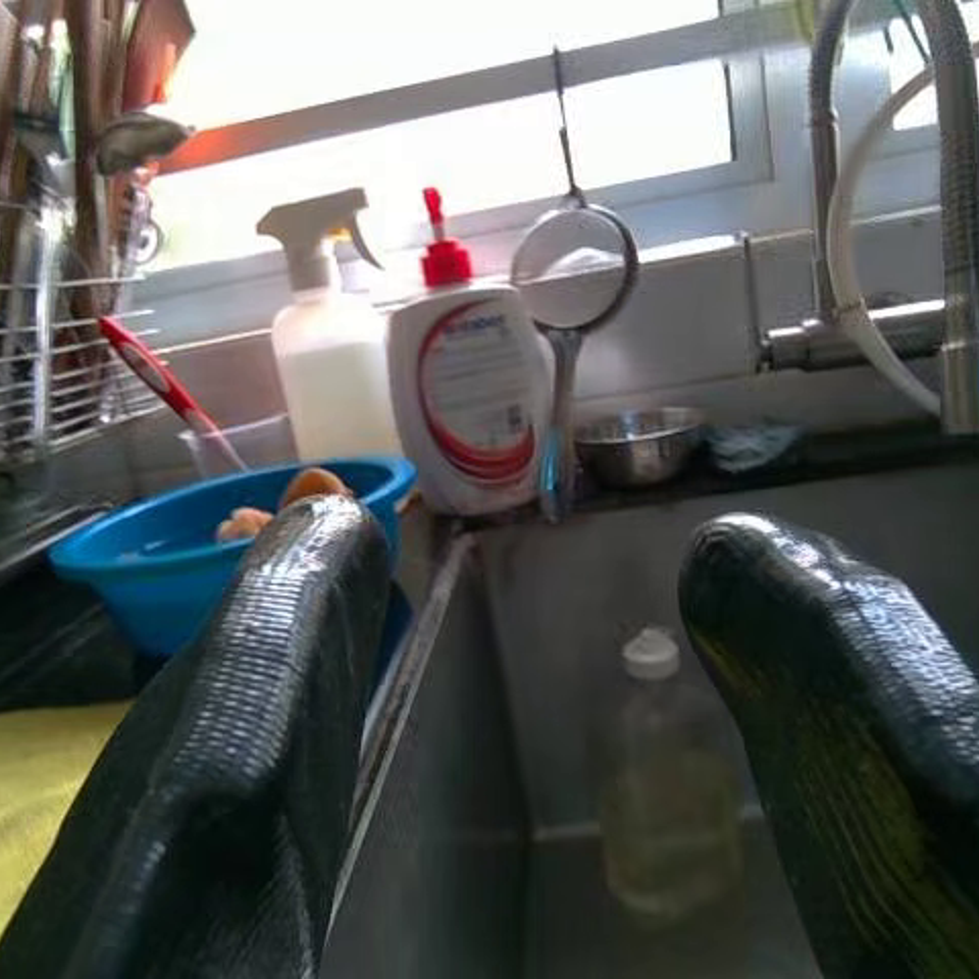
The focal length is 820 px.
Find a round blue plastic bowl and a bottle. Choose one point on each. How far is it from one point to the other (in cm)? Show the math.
Round blue plastic bowl: at (153, 561), depth: about 31.3 cm
Bottle: at (468, 366), depth: about 47.3 cm
Offset in the image plane: about 15.3 cm
Depth offset = 47.3 - 31.3 = 16.0 cm
Straight-line distance = sqrt(offset in the image plane^2 + depth offset^2) = sqrt(15.3^2 + 16.0^2) = 22.1 cm
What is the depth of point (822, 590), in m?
0.074
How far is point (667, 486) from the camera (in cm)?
48.5
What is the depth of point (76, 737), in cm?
29.4
